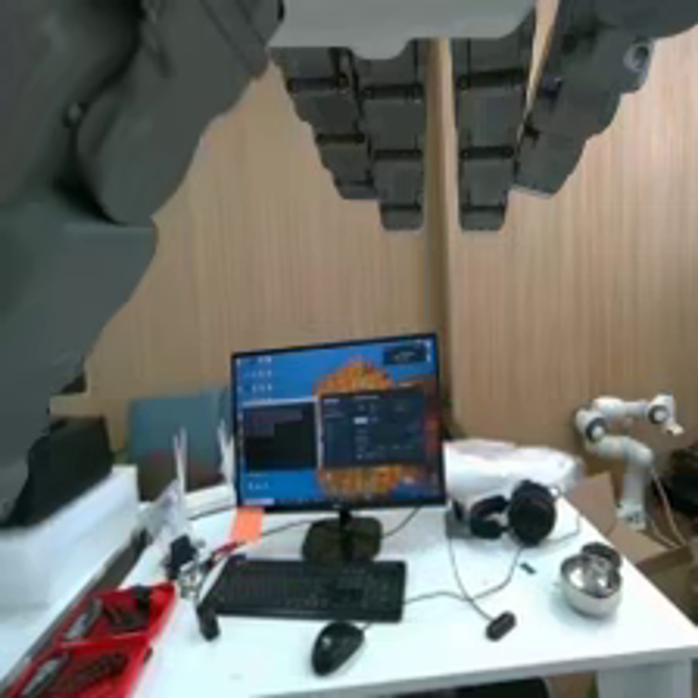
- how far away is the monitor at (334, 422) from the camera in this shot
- 110 centimeters.
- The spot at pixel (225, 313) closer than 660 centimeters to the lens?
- Yes.
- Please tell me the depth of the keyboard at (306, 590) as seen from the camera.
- 93 centimeters.
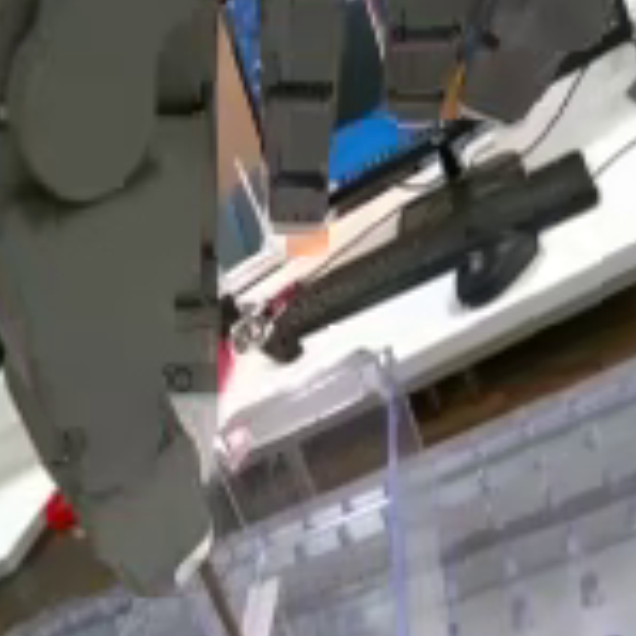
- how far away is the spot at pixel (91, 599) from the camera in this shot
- 37 centimeters.
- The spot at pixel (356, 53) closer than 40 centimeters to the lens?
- No.
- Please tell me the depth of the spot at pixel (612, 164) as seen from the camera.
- 75 centimeters.
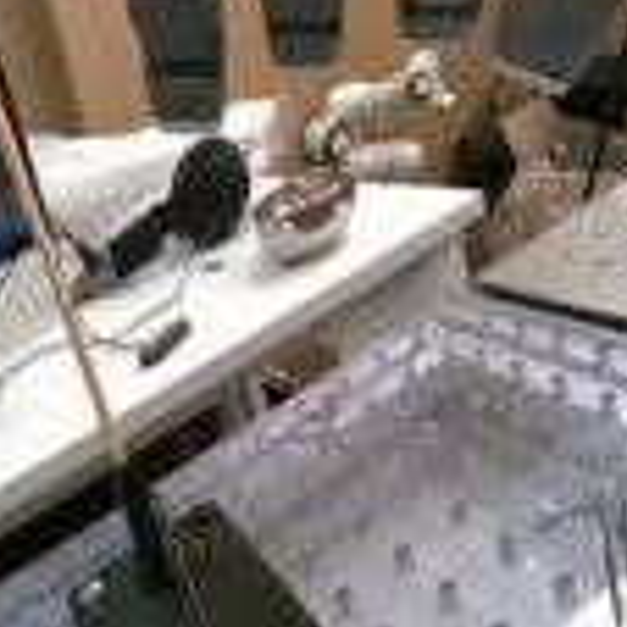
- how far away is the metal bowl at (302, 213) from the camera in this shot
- 80 centimeters.
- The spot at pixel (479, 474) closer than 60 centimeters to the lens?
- Yes.
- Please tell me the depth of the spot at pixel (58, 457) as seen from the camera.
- 62 centimeters.
